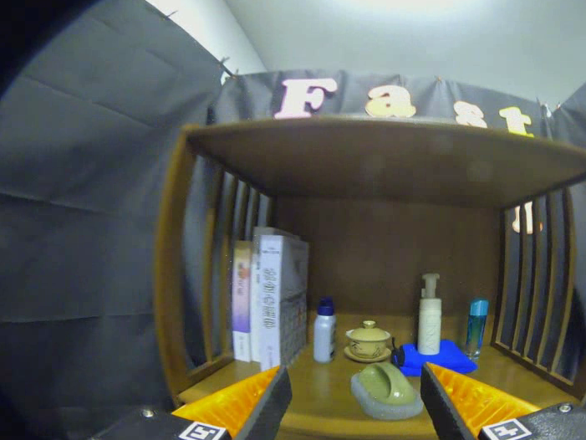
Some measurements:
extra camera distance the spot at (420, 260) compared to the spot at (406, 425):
306 mm
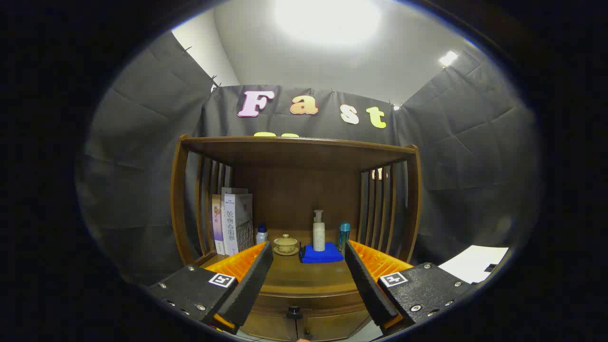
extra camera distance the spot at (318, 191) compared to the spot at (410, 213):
307 mm
